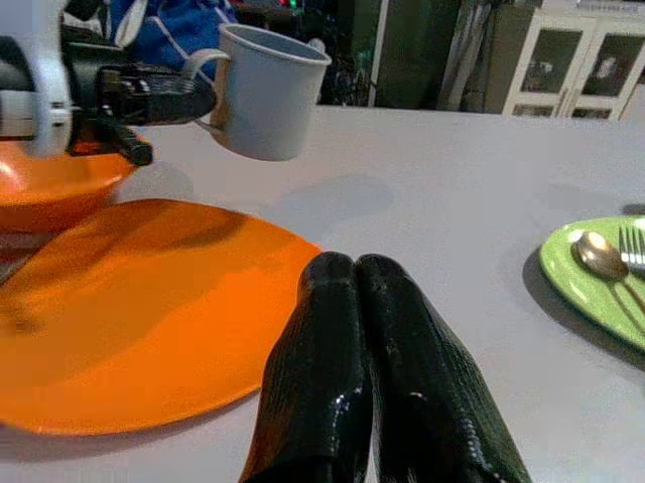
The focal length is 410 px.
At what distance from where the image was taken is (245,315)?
0.281 metres

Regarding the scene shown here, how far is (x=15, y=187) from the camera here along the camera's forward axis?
14.84 inches

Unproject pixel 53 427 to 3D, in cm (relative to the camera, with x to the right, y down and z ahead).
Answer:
(-12.7, 8.9, 19.5)

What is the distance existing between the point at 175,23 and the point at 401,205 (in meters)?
0.632

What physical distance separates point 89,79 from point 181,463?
19.8 centimetres

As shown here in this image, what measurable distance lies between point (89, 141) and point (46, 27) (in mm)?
53

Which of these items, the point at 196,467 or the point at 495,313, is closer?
the point at 196,467

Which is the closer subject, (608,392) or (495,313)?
(608,392)

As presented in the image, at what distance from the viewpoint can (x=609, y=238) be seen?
0.382 meters

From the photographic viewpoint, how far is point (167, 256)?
0.325 meters

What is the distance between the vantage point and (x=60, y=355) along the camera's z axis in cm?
23.9

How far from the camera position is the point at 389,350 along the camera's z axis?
0.211 feet

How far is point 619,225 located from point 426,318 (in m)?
0.427

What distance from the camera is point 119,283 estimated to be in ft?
0.972

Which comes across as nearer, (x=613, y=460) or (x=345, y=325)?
(x=345, y=325)

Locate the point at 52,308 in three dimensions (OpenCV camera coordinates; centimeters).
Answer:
(-17.5, 4.5, 26.7)

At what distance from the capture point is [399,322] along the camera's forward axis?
2.70 inches

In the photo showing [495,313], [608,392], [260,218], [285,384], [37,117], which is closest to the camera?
[285,384]

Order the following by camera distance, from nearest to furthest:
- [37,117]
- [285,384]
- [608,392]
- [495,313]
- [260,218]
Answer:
[285,384]
[37,117]
[608,392]
[495,313]
[260,218]

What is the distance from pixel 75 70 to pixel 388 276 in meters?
0.204

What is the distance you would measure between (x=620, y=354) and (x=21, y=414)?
0.358 m

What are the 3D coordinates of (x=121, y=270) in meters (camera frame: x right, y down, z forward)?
(-0.150, 0.024, 0.306)

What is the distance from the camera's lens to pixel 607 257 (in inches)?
13.97
